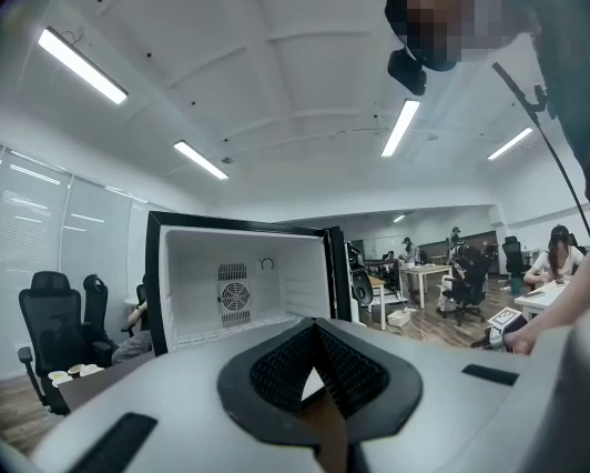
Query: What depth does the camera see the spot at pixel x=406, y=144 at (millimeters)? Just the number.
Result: 3063
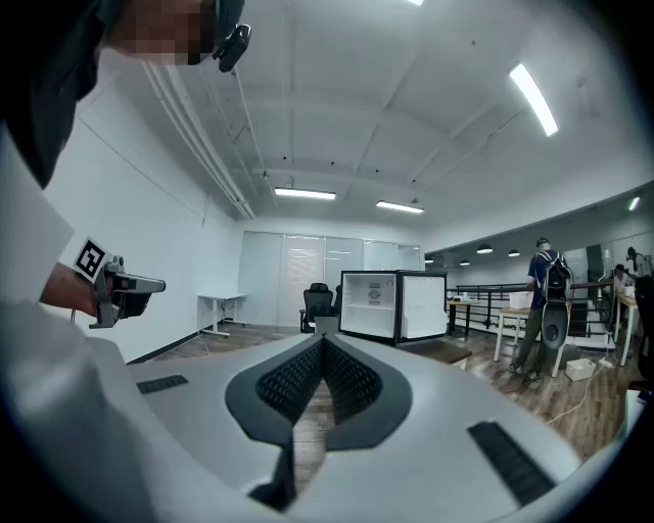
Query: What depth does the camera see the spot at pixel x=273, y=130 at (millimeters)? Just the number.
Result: 2283
